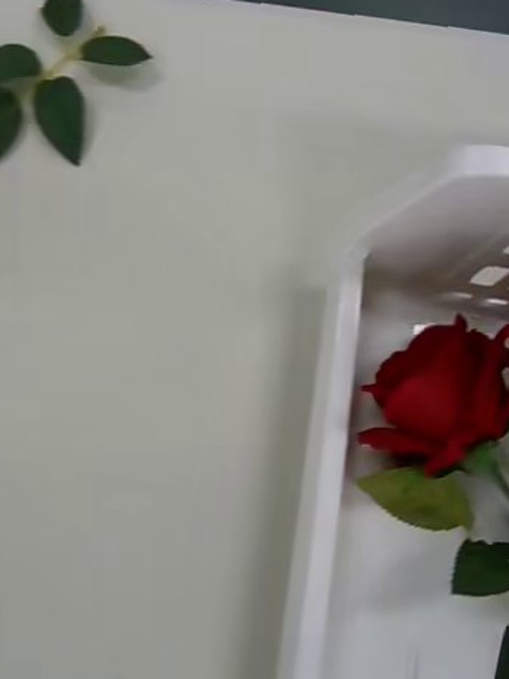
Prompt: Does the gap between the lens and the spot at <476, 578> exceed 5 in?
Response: Yes

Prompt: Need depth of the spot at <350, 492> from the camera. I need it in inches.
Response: ~12.9 in

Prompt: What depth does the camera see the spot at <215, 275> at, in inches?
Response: ~13.9 in

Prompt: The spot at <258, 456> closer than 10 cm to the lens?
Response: No

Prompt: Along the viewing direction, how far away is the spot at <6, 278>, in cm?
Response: ~33.9 cm

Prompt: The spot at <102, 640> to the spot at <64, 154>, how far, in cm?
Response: ~28.8 cm

